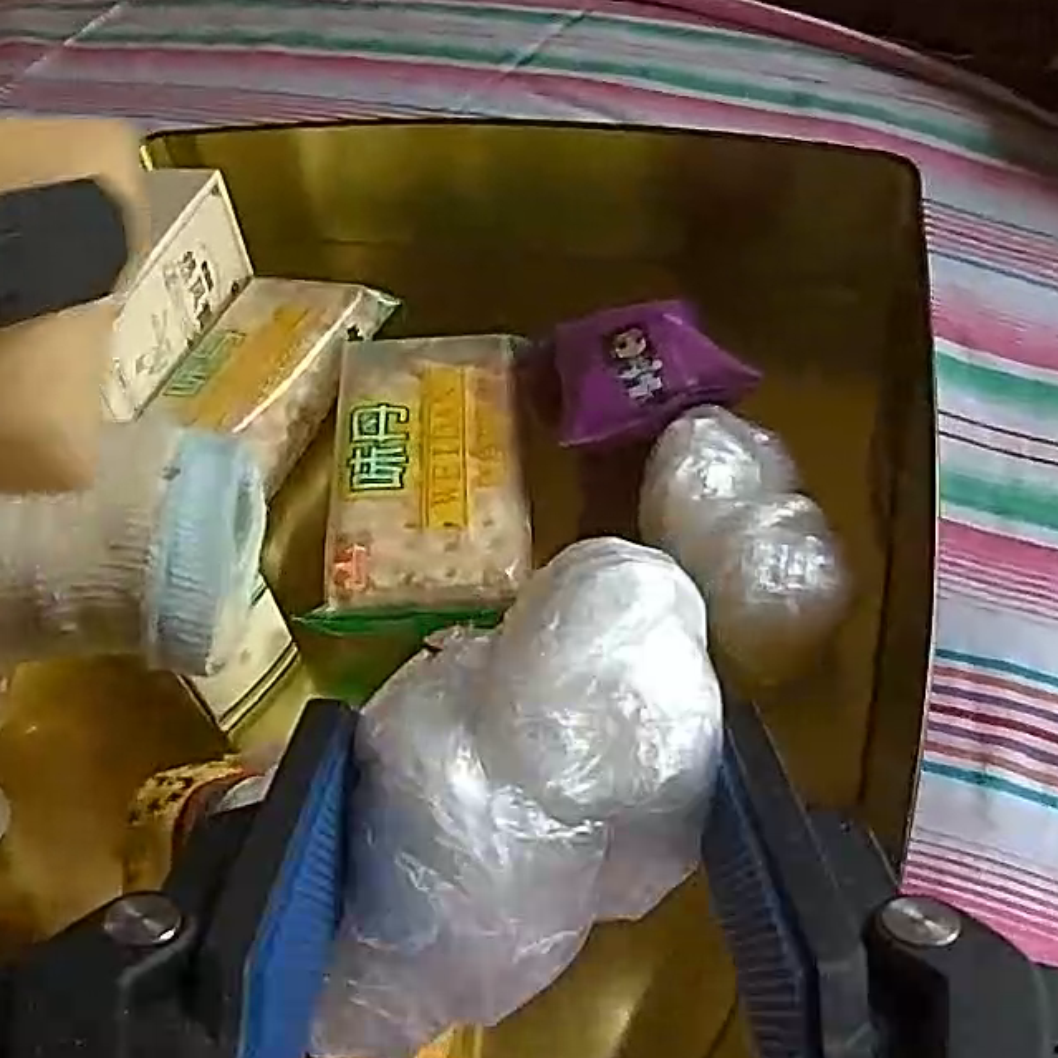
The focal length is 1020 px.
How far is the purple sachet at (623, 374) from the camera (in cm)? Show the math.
Actual size ≈ 4.5 cm
Edges: (556, 396), (719, 344)
Size in the image = sqrt((719 - 556)^2 + (396 - 344)^2) = 171 px
Distance from the camera = focal length * actual size / size in the image = 1020 * 4.5 / 171 = 26.8 cm
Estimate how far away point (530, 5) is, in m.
0.50
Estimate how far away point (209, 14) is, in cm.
56.6
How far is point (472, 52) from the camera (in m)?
0.47
